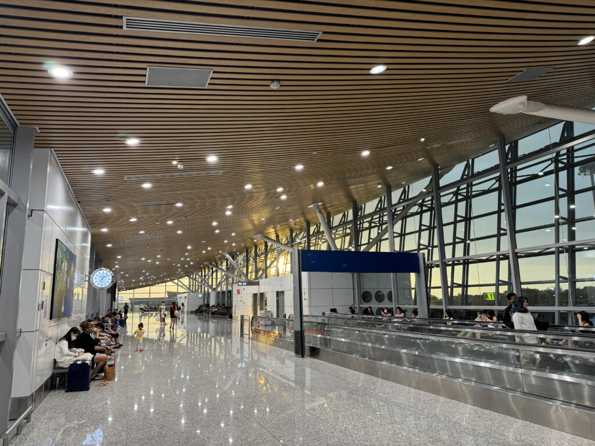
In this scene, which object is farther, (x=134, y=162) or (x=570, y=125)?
(x=570, y=125)

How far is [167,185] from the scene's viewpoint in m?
10.3

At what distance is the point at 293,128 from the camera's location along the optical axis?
23.5ft

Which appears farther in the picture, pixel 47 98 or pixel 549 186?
pixel 549 186

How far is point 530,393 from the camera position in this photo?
508 cm

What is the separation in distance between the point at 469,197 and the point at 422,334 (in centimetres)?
750

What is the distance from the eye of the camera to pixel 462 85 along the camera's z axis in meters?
6.32

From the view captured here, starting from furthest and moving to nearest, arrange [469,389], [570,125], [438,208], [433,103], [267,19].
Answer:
[438,208]
[570,125]
[433,103]
[469,389]
[267,19]

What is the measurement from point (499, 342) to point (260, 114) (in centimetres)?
480

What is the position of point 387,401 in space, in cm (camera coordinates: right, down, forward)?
(132, 261, 596)

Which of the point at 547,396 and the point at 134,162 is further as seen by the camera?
the point at 134,162

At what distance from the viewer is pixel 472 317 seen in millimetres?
12508

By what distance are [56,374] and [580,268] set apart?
1141cm

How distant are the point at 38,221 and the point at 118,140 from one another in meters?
1.78

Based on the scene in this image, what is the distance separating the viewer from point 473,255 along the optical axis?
12586mm

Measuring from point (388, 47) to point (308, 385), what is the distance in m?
5.46

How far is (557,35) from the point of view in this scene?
5113 millimetres

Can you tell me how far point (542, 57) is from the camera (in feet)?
18.9

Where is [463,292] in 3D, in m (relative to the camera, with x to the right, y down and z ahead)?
(5.21, 2.20, 12.84)

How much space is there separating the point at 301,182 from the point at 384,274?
7.30 meters

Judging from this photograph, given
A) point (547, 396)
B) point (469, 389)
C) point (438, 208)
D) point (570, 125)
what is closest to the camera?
point (547, 396)

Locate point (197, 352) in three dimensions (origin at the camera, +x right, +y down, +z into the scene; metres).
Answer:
(-2.98, 3.86, 12.17)

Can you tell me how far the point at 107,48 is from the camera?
423cm
